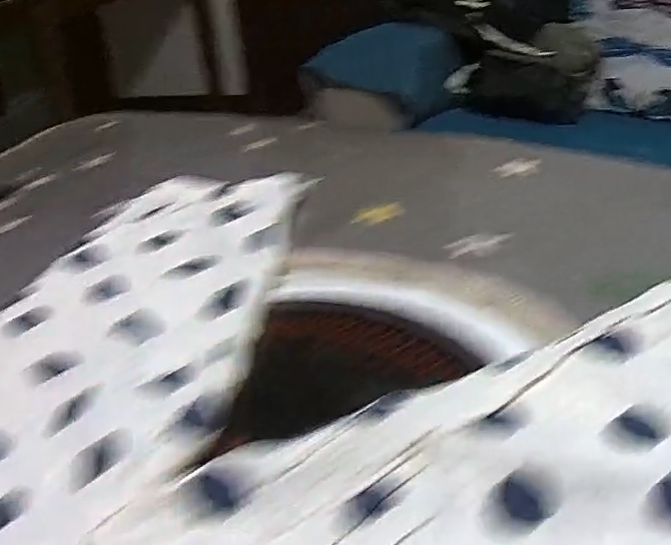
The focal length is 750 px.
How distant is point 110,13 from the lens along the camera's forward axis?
3.060 m

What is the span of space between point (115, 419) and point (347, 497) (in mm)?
115

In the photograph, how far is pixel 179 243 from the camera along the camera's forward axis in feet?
1.440

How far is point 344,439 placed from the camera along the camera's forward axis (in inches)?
10.45

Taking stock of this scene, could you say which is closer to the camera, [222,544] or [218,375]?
[222,544]

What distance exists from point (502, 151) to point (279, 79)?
248.7cm

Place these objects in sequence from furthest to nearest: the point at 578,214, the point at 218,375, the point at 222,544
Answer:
1. the point at 578,214
2. the point at 218,375
3. the point at 222,544

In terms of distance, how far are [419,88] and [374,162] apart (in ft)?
3.274

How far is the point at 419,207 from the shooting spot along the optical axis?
453mm

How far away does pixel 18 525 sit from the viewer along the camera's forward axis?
10.19 inches

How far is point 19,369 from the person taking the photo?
1.182 ft

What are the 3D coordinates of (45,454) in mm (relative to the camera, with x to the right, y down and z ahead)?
(-125, 69, 294)

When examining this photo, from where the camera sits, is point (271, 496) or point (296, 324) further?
point (296, 324)

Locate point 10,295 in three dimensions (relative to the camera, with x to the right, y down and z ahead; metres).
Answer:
(-0.211, 0.005, 0.454)

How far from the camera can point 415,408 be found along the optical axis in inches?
10.82

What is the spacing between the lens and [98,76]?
324.1 cm

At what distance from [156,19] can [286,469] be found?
3.008m

